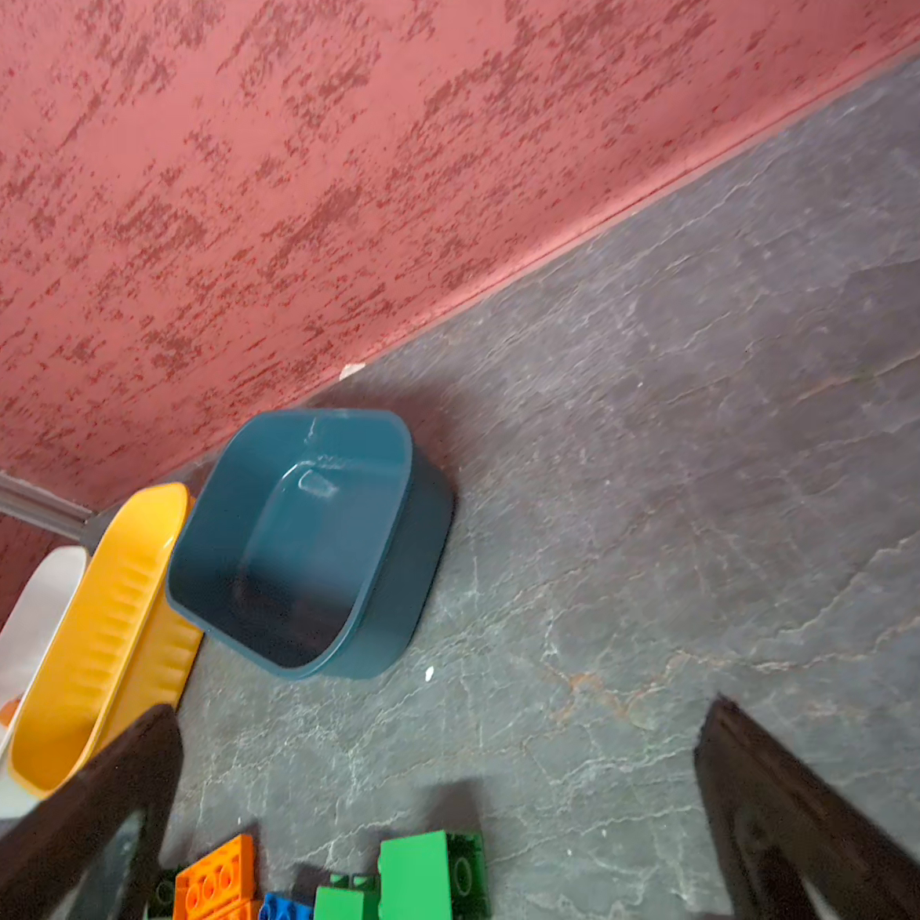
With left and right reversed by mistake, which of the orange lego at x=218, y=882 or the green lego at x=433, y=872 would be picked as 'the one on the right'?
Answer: The orange lego
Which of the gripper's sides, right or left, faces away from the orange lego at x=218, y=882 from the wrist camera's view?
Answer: Right
